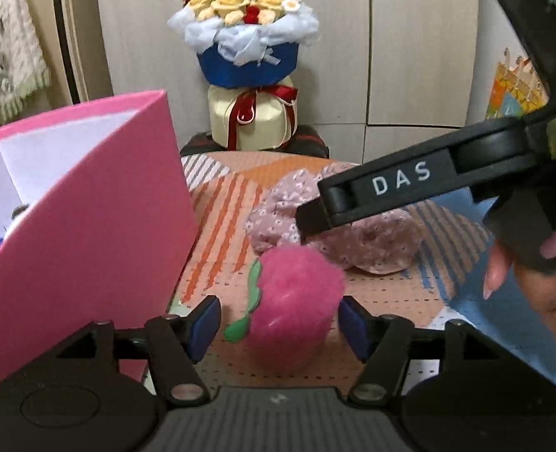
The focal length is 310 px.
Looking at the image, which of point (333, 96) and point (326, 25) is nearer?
point (326, 25)

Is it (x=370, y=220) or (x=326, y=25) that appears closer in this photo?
(x=370, y=220)

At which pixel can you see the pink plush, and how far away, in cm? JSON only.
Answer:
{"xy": [294, 302], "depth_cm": 13.3}

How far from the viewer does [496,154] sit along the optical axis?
8.0cm

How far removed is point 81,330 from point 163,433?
0.06 meters

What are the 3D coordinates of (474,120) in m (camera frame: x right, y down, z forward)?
(0.609, -0.326, 0.782)

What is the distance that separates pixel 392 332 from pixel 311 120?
807 mm

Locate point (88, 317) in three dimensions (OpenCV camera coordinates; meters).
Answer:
(-0.075, 0.037, 0.104)

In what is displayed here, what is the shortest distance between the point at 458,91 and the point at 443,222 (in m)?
0.76

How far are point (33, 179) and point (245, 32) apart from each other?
0.39 meters

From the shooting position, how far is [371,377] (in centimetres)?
6.5

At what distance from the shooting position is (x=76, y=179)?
0.316 feet

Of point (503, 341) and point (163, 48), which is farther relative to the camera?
point (163, 48)

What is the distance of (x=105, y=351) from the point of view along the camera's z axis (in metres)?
0.07

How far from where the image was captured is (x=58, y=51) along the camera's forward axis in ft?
2.28

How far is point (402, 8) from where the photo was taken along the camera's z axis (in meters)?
0.62

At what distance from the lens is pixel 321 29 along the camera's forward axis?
66.6 cm

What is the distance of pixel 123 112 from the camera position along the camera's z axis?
17.3cm
